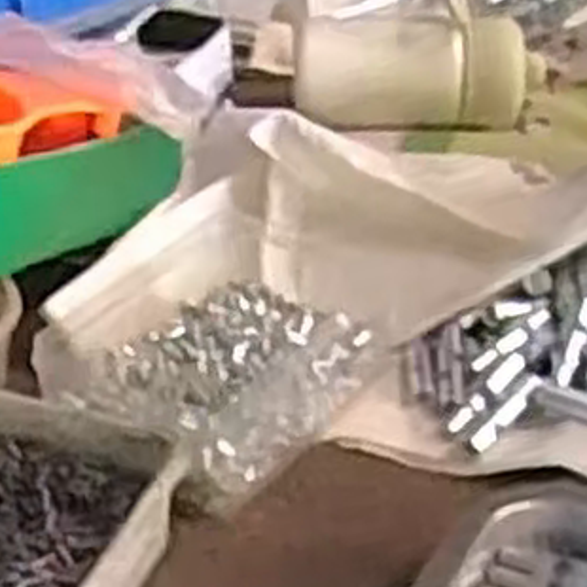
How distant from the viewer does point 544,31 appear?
1032 mm

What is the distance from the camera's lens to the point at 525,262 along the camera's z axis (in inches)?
26.34

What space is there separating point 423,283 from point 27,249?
19.9cm

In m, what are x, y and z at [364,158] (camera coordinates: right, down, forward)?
(0.037, -0.071, 0.745)

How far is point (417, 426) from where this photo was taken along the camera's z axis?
2.028 ft

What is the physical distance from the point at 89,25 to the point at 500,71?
25.3 centimetres

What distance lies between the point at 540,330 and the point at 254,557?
181 mm

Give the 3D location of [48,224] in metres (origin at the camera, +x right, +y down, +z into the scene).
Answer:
(-0.124, -0.035, 0.713)

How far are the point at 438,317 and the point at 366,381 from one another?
1.99 inches

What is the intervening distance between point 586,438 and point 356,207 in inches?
7.64

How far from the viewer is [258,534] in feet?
1.861

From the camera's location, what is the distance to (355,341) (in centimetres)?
64.8

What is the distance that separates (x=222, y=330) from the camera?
65.2 centimetres

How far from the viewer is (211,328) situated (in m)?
0.656

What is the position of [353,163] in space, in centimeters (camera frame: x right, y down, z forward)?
(3.1, -6.7, 73.7)

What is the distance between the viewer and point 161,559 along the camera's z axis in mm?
551

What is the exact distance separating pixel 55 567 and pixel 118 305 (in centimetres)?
20.0

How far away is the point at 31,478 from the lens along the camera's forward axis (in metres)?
0.558
